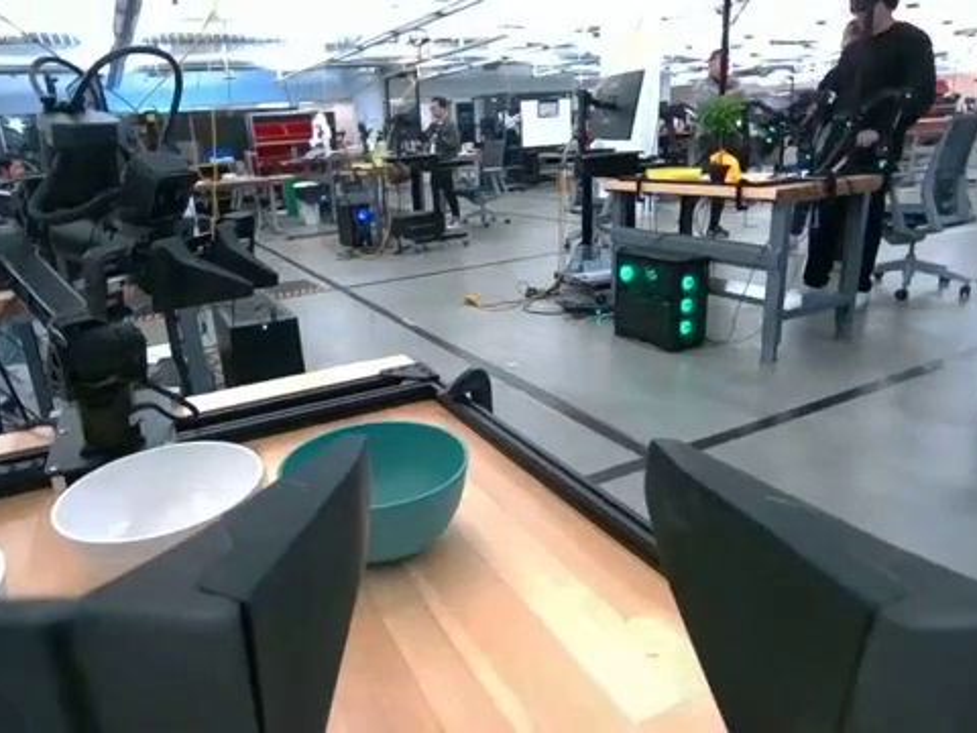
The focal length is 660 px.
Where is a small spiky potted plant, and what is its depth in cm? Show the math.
Position in the image: (721, 113)
Endpoints: (720, 96), (720, 182)
Size in pixels = 182 − 96 = 86 px
True size ≈ 43.6 cm
Distance = focal length × true size / size in pixels = 660 × 43.6 / 86 = 334.6 cm
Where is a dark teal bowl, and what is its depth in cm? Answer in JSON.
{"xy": [418, 450], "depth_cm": 58.4}
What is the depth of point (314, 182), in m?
5.682
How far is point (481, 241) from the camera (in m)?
6.390
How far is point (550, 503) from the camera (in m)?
0.573
